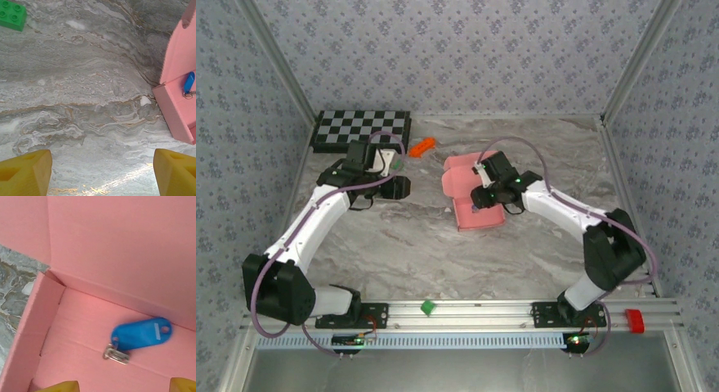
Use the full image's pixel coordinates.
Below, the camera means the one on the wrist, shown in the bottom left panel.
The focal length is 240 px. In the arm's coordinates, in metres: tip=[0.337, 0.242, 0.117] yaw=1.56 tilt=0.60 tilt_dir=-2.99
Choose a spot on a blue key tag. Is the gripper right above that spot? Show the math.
Blue key tag: at (140, 334)
Going straight down, the gripper lands at: (138, 363)
Gap right in the image: about 0.003 m
Gap up in the image: about 0.023 m
Image right, in the arm's axes = (cos(yaw), sin(yaw)) = (cos(1.56), sin(1.56)) = (0.011, 1.000)
Image up, in the arm's axes = (-sin(yaw), cos(yaw)) = (-1.000, 0.011)
Move = gap right * image right + gap up * image up = 0.003 * (0.011, 1.000) + 0.023 * (-1.000, 0.011) = (-0.023, 0.003) m
Target = tip + move = (0.337, 0.242) + (-0.023, 0.003) = (0.314, 0.245) m
Length of the move = sqrt((-0.023)^2 + 0.003^2) = 0.023 m
Lined up (within 0.02 m)? 0.023 >= 0.02, so no
